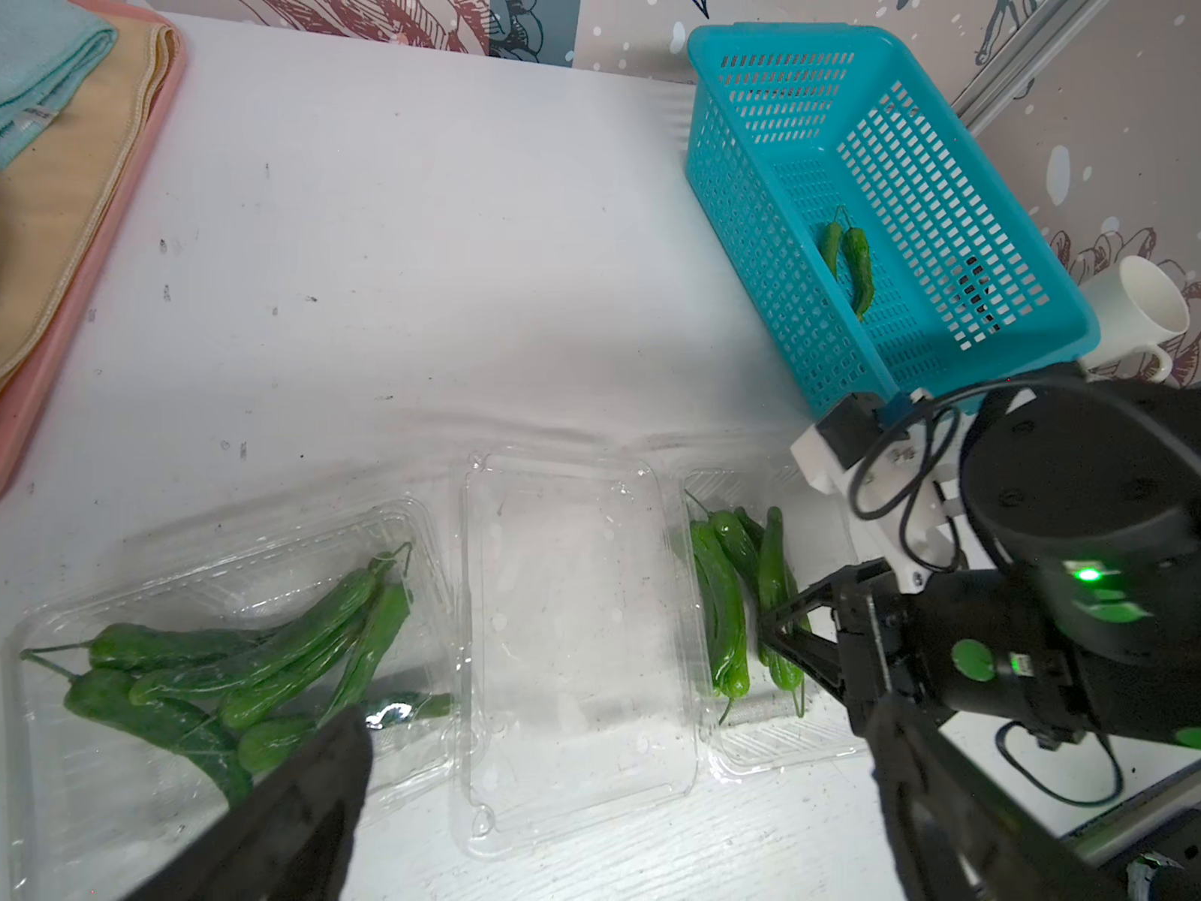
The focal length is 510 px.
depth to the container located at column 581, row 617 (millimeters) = 329
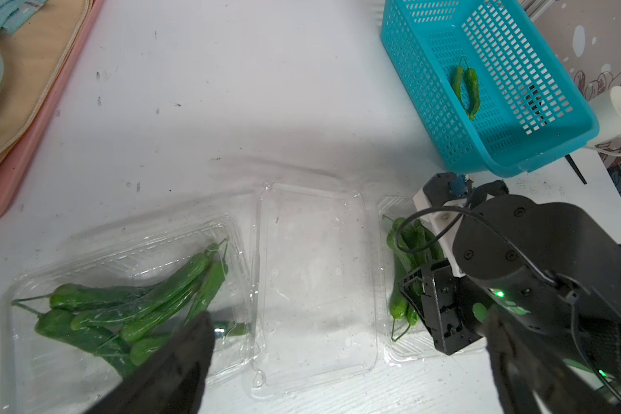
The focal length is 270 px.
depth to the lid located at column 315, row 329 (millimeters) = 308
